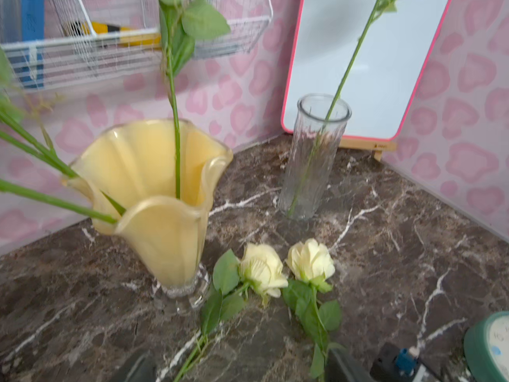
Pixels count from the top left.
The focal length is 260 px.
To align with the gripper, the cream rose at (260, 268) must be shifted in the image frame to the left.
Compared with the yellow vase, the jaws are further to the right in the image.
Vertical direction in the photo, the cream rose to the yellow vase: up.
